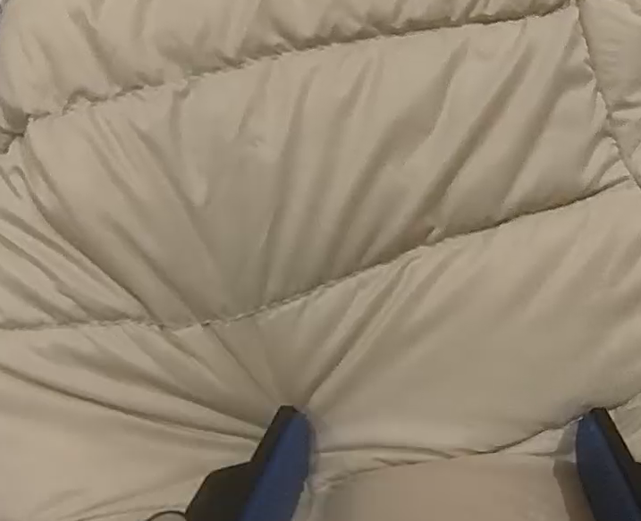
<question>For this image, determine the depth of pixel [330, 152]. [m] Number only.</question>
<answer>0.109</answer>
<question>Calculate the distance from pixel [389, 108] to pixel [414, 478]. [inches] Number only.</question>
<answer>3.0</answer>
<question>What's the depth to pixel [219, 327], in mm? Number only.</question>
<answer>118</answer>
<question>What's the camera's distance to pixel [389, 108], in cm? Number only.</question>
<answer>10.8</answer>
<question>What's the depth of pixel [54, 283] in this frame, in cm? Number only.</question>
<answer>11.6</answer>
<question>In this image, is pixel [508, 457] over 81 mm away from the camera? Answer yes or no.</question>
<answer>Yes.</answer>
